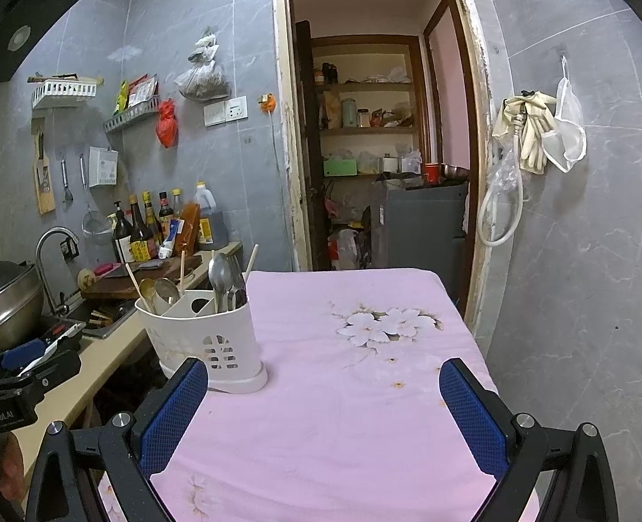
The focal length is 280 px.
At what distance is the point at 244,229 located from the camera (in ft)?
3.314

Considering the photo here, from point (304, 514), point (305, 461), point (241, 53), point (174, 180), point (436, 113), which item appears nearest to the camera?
point (304, 514)

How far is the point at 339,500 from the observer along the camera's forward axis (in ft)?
0.607

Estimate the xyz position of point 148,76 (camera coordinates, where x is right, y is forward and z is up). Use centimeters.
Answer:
(-71.1, 79.2, 79.1)

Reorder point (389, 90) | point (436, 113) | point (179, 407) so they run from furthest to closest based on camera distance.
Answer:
point (389, 90), point (436, 113), point (179, 407)

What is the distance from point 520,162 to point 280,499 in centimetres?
96.3

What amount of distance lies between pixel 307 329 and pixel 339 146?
1958mm

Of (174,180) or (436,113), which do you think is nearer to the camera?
(174,180)

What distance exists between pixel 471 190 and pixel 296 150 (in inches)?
27.46

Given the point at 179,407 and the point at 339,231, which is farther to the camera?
the point at 339,231

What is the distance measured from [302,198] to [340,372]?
2.416 feet

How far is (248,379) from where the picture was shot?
334 mm

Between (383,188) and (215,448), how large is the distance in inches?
50.39

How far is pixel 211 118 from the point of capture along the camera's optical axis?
859 millimetres

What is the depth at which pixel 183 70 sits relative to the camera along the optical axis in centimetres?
79.3

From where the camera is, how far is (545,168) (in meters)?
0.610

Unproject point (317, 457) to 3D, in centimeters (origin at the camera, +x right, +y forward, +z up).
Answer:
(-0.3, 23.7, -20.5)

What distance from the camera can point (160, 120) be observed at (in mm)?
817

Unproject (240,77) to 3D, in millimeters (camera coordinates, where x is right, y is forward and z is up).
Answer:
(-285, 803, 664)

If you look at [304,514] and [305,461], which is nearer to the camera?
[304,514]

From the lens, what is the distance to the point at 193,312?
376 millimetres

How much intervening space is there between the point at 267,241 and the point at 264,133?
39.6 cm

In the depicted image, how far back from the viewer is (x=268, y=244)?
40.22 inches
